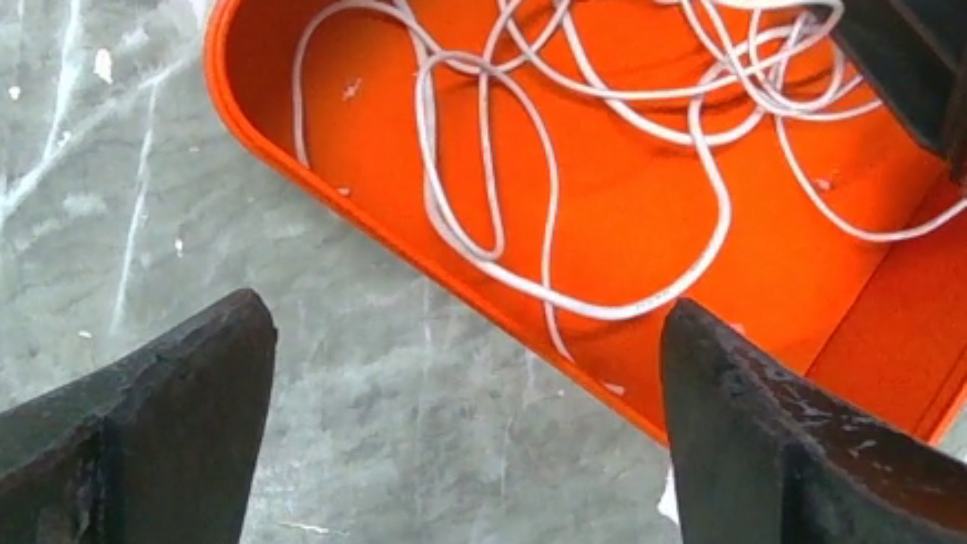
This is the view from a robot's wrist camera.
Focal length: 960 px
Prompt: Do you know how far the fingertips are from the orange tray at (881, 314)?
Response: approx. 161 millimeters

